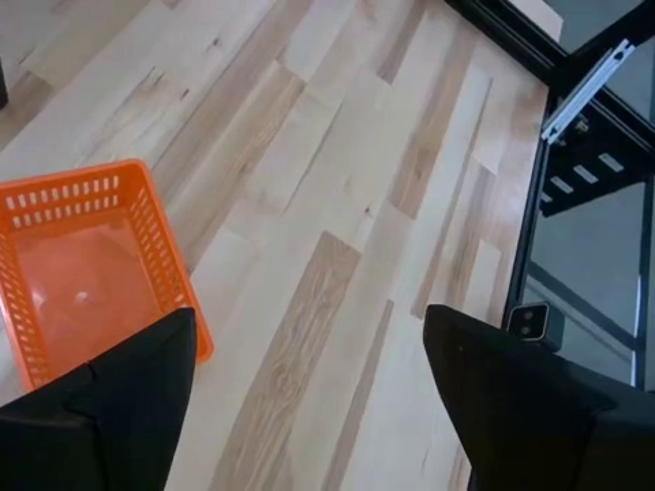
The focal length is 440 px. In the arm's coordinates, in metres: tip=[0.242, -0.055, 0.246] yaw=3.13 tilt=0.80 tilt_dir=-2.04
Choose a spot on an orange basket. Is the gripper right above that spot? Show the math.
Orange basket: pixel (85, 265)
Where the gripper would land: (141, 385)
Gap right in the picture ≈ -0.052 m
Gap up in the picture ≈ 0.089 m
Picture right, in the arm's axes = (cos(yaw), sin(yaw)) = (cos(3.13), sin(3.13)) = (-1.000, 0.012)
Picture up, in the arm's axes = (-sin(yaw), cos(yaw)) = (-0.012, -1.000)
Move = gap right * picture right + gap up * picture up = -0.052 * (-1.000, 0.012) + 0.089 * (-0.012, -1.000) = (0.051, -0.090) m
Goal = tip + move = (0.242, -0.055) + (0.051, -0.090) = (0.293, -0.145) m
Distance to move = sqrt(0.051^2 + (-0.090)^2) = 0.103 m
Lined up (within 0.02 m)? 0.103 >= 0.02, so no
